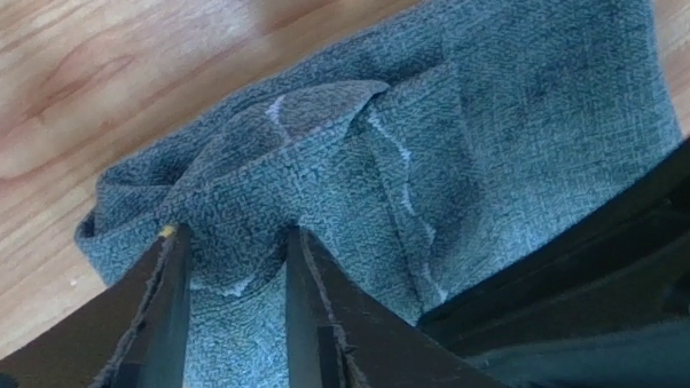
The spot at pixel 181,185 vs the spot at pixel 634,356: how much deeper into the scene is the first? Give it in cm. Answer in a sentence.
The depth of the spot at pixel 181,185 exceeds that of the spot at pixel 634,356 by 2.6 cm.
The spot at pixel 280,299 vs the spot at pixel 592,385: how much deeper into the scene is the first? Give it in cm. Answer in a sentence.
The depth of the spot at pixel 280,299 exceeds that of the spot at pixel 592,385 by 3.3 cm.
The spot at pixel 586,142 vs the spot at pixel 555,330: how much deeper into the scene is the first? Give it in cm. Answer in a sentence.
The depth of the spot at pixel 586,142 exceeds that of the spot at pixel 555,330 by 7.0 cm.
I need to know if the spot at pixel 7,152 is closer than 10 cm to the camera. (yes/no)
No.
